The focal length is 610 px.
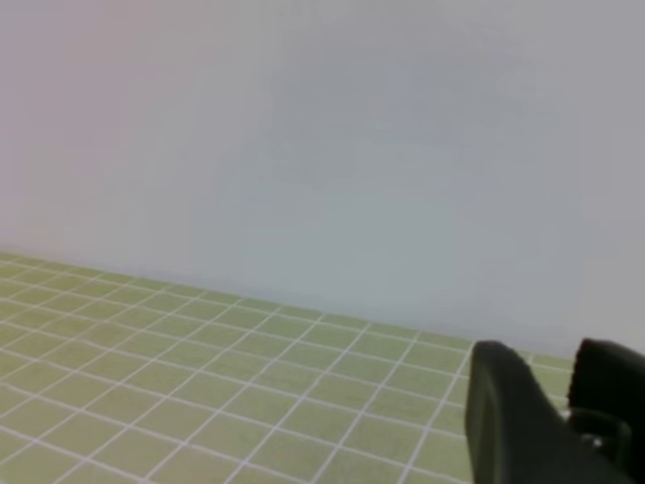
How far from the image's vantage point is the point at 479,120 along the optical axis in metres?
0.482

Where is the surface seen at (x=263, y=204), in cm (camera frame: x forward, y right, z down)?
(59.5, -4.7, -5.3)

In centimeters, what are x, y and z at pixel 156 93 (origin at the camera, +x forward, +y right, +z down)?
(60.6, -15.3, -16.3)

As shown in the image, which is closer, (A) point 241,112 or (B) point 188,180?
(A) point 241,112

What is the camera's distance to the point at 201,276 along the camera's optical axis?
2.169ft

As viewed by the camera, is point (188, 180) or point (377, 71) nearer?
point (377, 71)

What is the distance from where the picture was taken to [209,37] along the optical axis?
558 millimetres

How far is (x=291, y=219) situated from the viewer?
1.924 ft

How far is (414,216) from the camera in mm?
532

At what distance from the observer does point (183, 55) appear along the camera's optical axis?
1.892 feet

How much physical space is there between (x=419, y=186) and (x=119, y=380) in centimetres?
29.2

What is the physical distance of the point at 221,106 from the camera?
57.7 centimetres

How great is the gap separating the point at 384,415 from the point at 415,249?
0.167m

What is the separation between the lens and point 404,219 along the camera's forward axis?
21.12 inches

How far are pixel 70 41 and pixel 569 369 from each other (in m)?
0.569

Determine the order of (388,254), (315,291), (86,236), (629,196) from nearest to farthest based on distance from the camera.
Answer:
1. (629,196)
2. (388,254)
3. (315,291)
4. (86,236)

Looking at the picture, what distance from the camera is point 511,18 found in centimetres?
44.7

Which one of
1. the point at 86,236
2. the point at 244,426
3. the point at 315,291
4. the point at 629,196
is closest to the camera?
the point at 244,426

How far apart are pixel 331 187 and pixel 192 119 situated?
0.510 feet

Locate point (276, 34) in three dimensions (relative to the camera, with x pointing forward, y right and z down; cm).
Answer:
(52.8, -3.1, -19.2)

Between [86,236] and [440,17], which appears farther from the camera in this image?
[86,236]

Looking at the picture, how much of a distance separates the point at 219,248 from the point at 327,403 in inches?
9.76

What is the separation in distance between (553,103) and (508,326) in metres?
0.188
